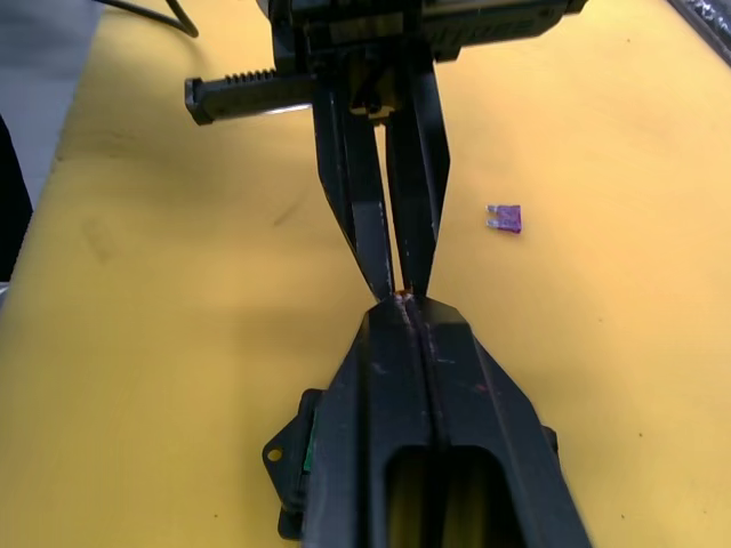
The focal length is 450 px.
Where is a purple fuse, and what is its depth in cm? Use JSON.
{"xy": [505, 218], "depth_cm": 24.2}
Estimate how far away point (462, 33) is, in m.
0.12
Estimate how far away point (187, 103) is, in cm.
13.5
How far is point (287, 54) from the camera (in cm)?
12.2
